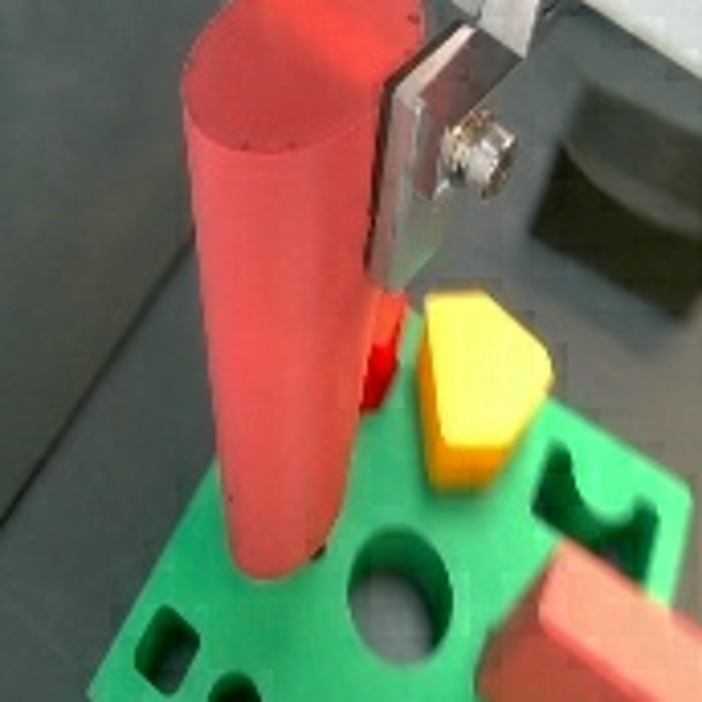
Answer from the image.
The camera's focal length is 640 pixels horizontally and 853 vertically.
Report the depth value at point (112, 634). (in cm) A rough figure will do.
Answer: 36 cm
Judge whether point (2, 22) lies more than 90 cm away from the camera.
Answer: Nope
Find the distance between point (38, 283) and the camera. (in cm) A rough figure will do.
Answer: 39 cm
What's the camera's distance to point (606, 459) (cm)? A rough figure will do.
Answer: 37 cm
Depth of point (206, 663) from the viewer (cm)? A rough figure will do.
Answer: 31 cm
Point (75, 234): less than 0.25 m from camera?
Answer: Nope
